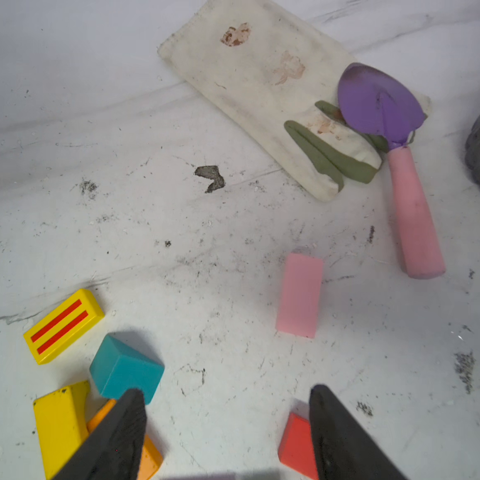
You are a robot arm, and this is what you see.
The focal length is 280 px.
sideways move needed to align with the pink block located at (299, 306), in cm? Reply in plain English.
Lining my fingers up with the pink block located at (299, 306) takes a sideways move of 6.2 centimeters right.
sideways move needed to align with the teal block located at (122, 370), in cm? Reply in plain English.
Lining my fingers up with the teal block located at (122, 370) takes a sideways move of 7.4 centimeters left.
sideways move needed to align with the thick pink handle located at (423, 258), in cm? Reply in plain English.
Lining my fingers up with the thick pink handle located at (423, 258) takes a sideways move of 15.6 centimeters right.
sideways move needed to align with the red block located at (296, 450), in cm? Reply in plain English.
Lining my fingers up with the red block located at (296, 450) takes a sideways move of 5.2 centimeters right.
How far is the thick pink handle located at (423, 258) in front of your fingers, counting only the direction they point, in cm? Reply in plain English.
The approach depth from the fingertips to the thick pink handle located at (423, 258) is about 12.4 centimeters.
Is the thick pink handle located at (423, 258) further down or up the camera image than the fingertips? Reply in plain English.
The thick pink handle located at (423, 258) is further up in the camera image.
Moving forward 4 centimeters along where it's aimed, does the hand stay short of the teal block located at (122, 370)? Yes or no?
yes
